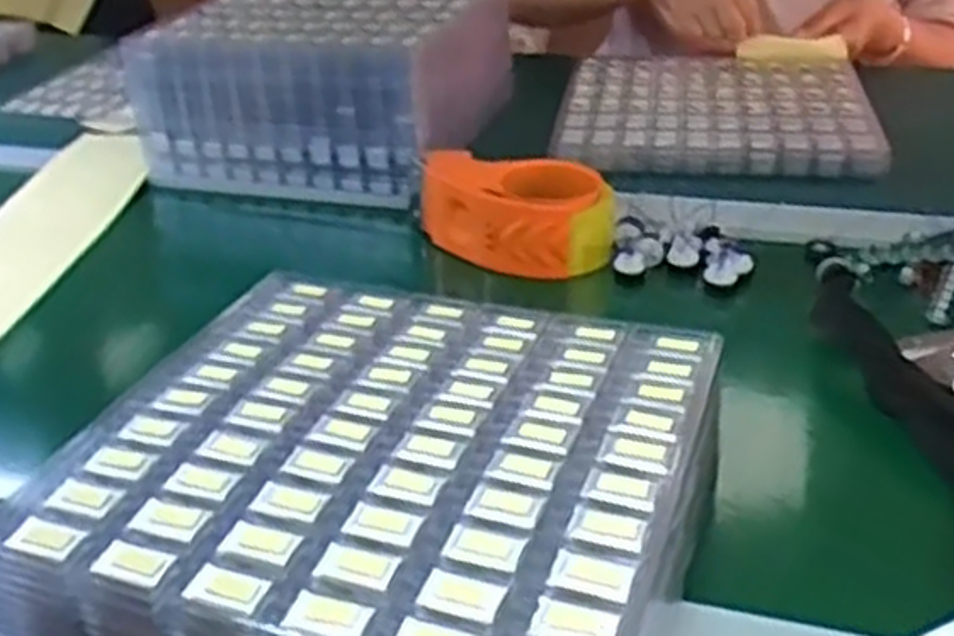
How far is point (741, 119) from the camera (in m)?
1.01
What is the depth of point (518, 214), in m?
0.82
